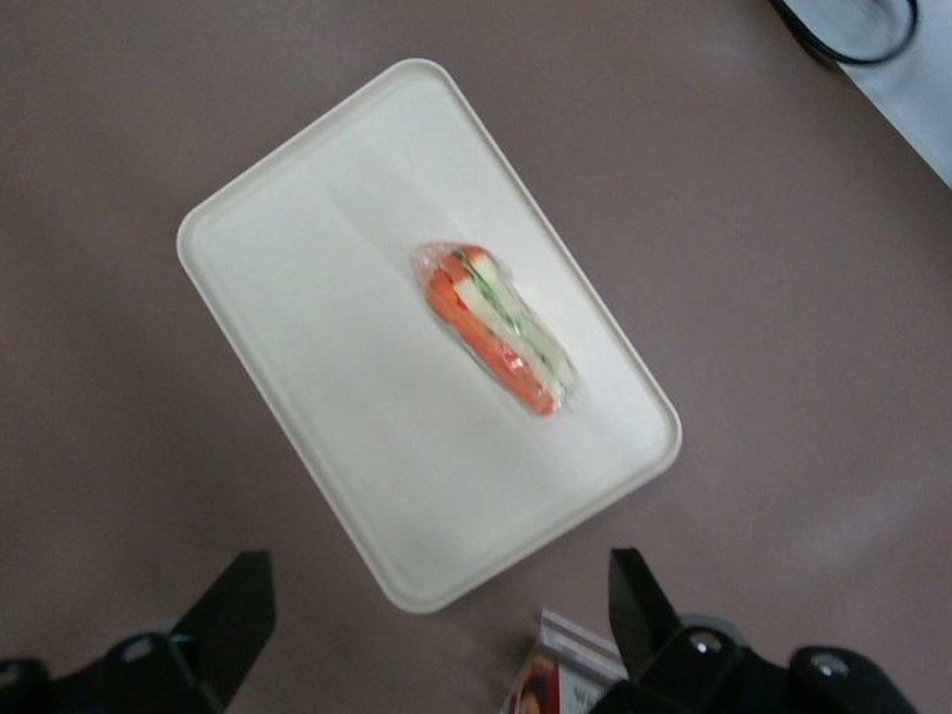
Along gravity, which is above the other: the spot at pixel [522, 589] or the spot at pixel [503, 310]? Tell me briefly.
It's the spot at pixel [503, 310].
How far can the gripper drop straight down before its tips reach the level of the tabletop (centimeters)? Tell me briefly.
The drop is 29.9 centimeters.
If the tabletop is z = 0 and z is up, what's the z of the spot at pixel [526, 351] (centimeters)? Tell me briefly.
Its height is 4.4 centimeters.
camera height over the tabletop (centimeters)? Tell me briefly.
It's 45.3 centimeters up.
